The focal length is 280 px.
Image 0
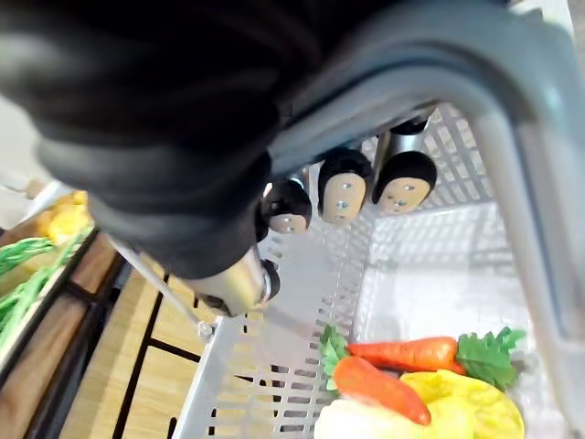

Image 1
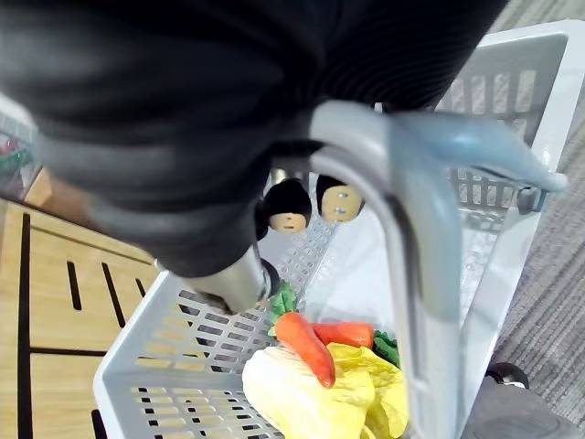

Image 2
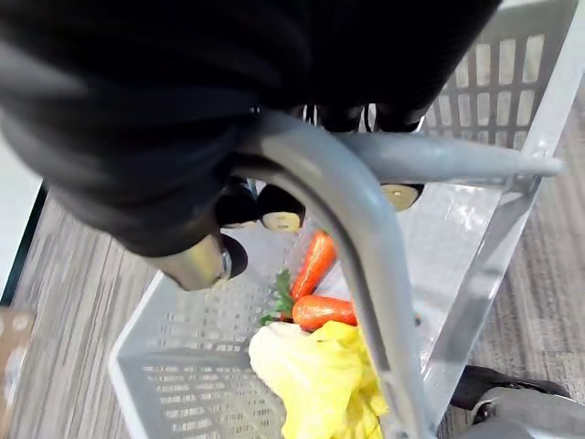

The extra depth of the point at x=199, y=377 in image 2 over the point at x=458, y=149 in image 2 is 22 cm.
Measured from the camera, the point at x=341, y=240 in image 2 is 7 cm away.
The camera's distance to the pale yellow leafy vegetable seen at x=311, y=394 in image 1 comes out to 26 cm.
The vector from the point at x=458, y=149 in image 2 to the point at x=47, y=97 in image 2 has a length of 10 cm.
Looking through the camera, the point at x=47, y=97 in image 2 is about 4 cm away.
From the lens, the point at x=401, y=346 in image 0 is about 27 cm away.
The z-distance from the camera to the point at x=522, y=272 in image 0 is 6 cm.
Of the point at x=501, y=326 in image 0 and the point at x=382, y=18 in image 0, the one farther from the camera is the point at x=501, y=326 in image 0.
